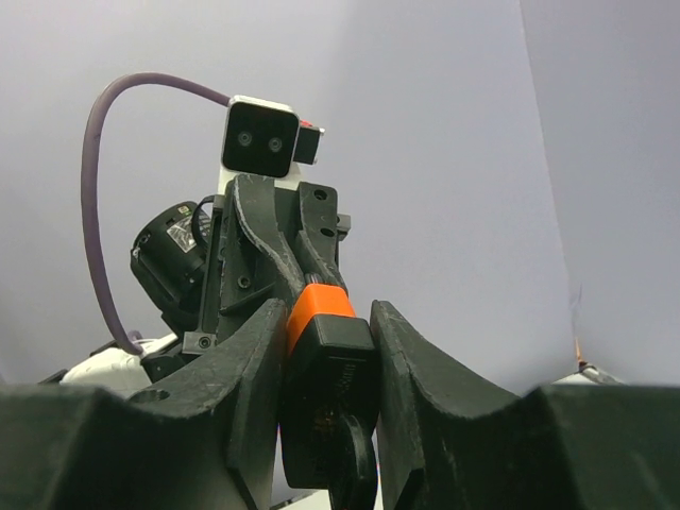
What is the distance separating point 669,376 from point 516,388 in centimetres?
28.4

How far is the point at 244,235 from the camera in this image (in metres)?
0.224

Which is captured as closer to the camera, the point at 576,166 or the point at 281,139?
the point at 281,139

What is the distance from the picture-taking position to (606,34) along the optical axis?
69.8cm

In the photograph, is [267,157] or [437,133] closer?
[267,157]

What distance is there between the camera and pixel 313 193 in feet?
0.820

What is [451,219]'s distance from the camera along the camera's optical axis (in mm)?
865

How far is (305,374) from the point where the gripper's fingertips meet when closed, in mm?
33

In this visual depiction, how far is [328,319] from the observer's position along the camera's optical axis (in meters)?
0.127

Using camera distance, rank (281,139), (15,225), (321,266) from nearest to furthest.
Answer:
(321,266) < (281,139) < (15,225)

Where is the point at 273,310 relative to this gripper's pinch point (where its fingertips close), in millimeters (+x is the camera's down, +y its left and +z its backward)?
(-2, 15, 18)

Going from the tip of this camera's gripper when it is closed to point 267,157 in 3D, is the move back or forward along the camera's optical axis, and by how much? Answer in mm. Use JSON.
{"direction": "forward", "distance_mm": 117}

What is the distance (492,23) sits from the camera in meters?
0.815

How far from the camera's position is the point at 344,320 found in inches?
5.04

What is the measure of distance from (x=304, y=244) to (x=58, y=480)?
7.32 inches

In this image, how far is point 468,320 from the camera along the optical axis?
923mm

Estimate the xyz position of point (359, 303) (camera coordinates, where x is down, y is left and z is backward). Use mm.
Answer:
(88, -36, -845)

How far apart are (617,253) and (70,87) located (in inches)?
36.48

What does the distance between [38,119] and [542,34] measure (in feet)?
2.721

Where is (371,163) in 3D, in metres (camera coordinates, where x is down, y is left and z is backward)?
(-0.158, -0.054, -0.798)

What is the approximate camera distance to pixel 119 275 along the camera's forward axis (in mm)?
713

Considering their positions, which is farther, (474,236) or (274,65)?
(474,236)

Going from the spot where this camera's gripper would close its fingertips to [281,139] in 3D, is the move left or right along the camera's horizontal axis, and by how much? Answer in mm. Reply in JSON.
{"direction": "left", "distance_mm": 30}

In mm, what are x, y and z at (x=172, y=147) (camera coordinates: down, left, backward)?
(-164, 255, -700)

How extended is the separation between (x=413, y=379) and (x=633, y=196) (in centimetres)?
81.8

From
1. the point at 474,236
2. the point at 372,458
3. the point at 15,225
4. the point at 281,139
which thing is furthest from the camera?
the point at 474,236

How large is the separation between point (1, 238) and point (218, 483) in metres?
0.755
